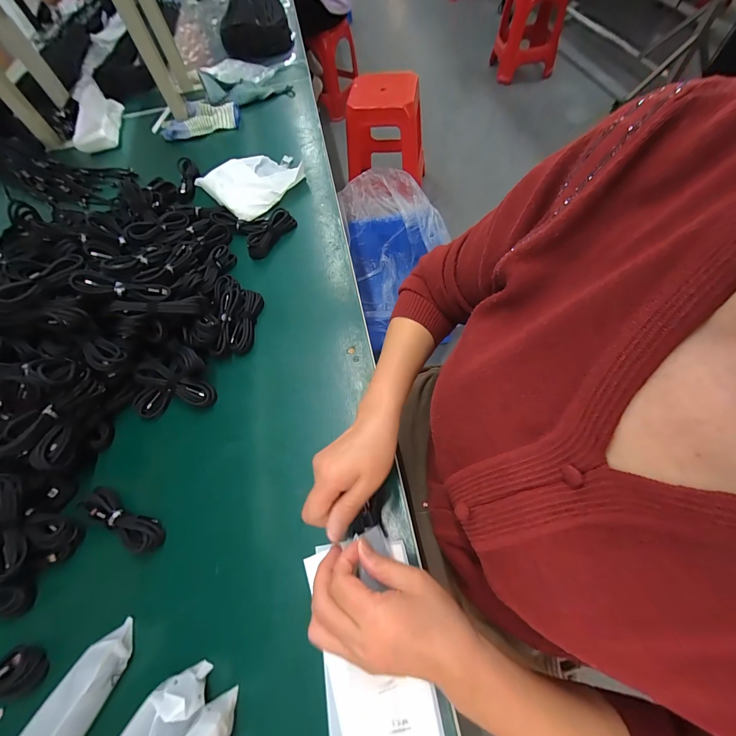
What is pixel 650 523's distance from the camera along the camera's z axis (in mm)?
156

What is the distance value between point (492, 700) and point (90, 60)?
178.6 cm

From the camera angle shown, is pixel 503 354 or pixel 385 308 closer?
pixel 503 354

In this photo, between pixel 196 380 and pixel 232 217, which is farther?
pixel 232 217

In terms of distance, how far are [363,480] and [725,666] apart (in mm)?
221

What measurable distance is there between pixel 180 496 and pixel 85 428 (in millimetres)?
156

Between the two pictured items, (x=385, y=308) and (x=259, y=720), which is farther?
(x=385, y=308)

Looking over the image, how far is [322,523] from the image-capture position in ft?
0.944

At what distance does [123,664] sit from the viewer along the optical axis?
0.315 meters

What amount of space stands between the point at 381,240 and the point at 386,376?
127.2 cm

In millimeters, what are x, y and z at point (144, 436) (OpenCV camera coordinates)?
(-310, 95, 442)

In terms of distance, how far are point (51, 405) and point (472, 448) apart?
0.470m

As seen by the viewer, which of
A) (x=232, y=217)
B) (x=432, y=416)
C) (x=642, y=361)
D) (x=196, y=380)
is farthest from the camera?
(x=232, y=217)

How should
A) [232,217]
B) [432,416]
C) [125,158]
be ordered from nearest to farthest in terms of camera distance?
[432,416], [232,217], [125,158]

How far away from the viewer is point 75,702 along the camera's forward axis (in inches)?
11.14

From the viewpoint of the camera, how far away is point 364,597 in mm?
237

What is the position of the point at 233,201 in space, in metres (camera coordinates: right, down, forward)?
(-0.256, -0.317, 0.608)

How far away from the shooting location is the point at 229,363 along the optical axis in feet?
1.540

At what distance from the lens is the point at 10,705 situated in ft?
1.039

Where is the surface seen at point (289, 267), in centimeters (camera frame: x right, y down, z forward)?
(-13.6, -17.5, 55.5)

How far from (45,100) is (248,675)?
4.484 ft

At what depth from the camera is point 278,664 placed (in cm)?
32.5

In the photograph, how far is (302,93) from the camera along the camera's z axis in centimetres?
86.9
